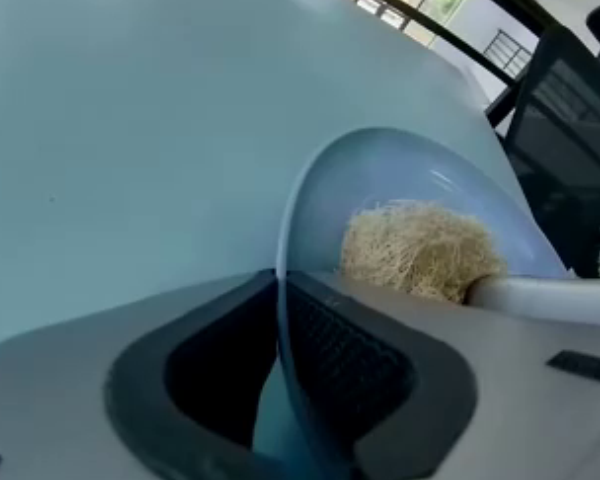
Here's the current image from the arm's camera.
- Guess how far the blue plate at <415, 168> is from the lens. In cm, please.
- Close to 21.3 centimetres.
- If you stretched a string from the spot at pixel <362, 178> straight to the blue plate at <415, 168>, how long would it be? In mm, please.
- 56 millimetres or so.
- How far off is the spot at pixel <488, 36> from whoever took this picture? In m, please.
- Close to 4.593 metres.
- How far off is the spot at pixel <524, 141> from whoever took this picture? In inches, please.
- Around 21.1 inches.
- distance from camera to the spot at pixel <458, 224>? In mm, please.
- 125 millimetres or so.
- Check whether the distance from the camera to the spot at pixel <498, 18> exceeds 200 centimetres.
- yes
